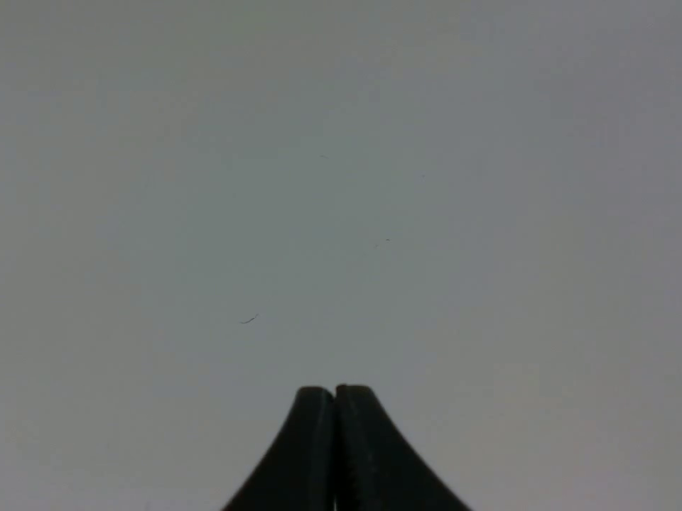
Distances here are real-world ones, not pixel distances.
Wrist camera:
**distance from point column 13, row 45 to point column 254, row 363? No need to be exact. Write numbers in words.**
one hundred eighty-seven millimetres

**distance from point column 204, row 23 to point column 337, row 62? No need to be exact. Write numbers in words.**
sixty-five millimetres

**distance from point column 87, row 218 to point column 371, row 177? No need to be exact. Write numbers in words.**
one hundred thirty-six millimetres

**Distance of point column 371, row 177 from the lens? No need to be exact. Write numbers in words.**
three hundred twelve millimetres

